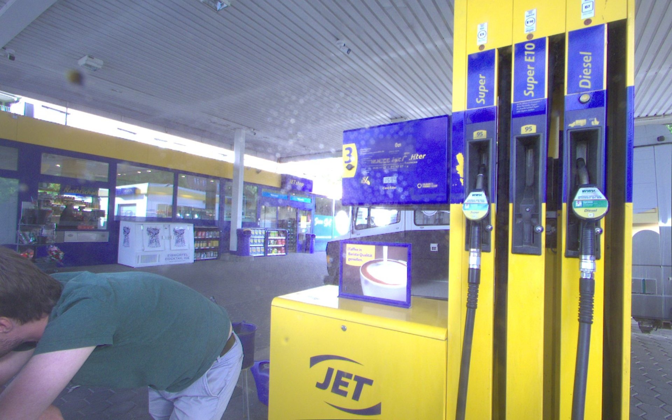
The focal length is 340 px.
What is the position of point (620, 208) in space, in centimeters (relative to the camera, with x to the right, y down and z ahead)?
(87, -2, 105)

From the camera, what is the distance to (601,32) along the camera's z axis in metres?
1.02

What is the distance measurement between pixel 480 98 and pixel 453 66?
0.14 meters

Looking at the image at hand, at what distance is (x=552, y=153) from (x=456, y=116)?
1.22 feet

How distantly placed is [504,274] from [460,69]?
4.29m

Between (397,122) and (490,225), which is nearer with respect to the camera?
(490,225)

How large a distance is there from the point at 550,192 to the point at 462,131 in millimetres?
419

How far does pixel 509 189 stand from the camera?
1.34 meters

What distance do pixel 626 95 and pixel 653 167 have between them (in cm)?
23

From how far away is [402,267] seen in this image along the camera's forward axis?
18.5ft

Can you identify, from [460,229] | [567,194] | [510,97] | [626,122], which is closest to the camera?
[567,194]

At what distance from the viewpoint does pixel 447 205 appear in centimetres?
122

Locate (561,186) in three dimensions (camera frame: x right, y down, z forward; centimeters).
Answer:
(69, -9, 105)

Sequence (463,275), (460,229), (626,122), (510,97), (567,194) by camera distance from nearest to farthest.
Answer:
(567,194) → (626,122) → (510,97) → (460,229) → (463,275)

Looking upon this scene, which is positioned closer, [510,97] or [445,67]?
[445,67]

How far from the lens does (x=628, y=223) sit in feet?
3.37

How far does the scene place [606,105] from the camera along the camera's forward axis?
1.15m

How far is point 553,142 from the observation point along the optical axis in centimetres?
123

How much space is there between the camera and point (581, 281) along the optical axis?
168 inches

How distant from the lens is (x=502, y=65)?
49.3 inches

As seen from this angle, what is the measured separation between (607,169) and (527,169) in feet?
0.78

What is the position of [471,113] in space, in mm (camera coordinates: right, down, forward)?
(455, -333, 1160)

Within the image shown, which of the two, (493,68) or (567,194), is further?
(493,68)
